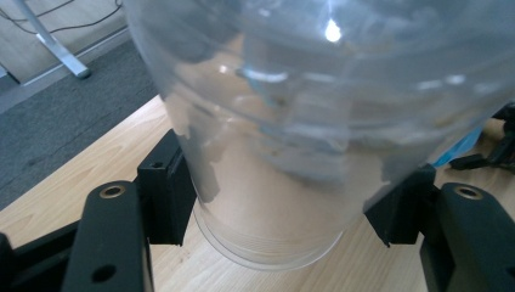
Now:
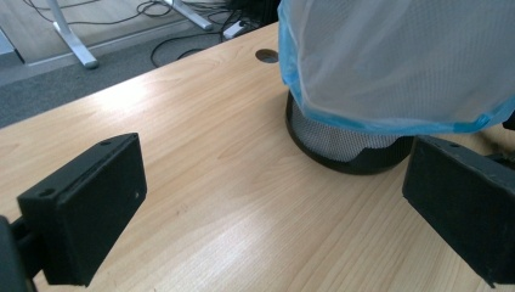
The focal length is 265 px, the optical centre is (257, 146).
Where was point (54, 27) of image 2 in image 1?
[38, 39]
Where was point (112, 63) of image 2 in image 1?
[103, 68]
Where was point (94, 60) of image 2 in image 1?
[85, 69]
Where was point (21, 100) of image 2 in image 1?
[26, 122]
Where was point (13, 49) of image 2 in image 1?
[6, 72]
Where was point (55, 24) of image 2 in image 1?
[38, 36]
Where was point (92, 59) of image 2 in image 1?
[83, 67]
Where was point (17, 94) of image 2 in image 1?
[21, 117]
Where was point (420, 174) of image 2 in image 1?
on the gripper
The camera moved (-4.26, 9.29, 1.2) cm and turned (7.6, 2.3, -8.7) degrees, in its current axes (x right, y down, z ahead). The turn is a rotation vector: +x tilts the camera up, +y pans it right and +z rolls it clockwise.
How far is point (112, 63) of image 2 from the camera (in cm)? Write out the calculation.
Same point in image 1: (103, 68)
Lens distortion: small
With the camera's turn undone = (103, 68) rotated by (-7.6, -2.3, 8.7) degrees = (105, 81)
Disparity in y = 81 - 63 = 18 px
Pixels from centre = 81 - 146 = -65 px
Depth = (focal length · move down - pixels from centre · move ahead) / disparity = (265 · 9.29 - (-65) · 1.2) / 18 = (2461.85 - (-78)) / 18 = 2539.85 / 18 = 141.1 cm
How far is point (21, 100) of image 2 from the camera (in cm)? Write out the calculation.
Same point in image 1: (26, 122)
Lens distortion: small
With the camera's turn undone = (26, 122) rotated by (-7.6, -2.3, 8.7) degrees = (13, 121)
Disparity in y = 121 - 100 = 21 px
Pixels from centre = 121 - 146 = -25 px
Depth = (focal length · move down - pixels from centre · move ahead) / disparity = (265 · 9.29 - (-25) · 1.2) / 21 = (2461.85 - (-30)) / 21 = 2491.85 / 21 = 118.7 cm
